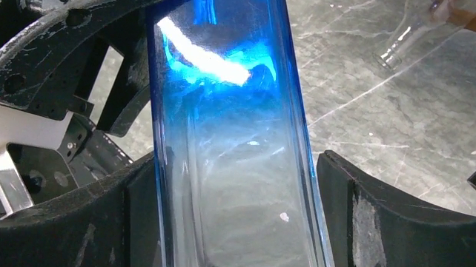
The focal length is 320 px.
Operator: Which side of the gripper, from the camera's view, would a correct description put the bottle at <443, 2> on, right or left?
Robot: Right
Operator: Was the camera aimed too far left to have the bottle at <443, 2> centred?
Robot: Yes
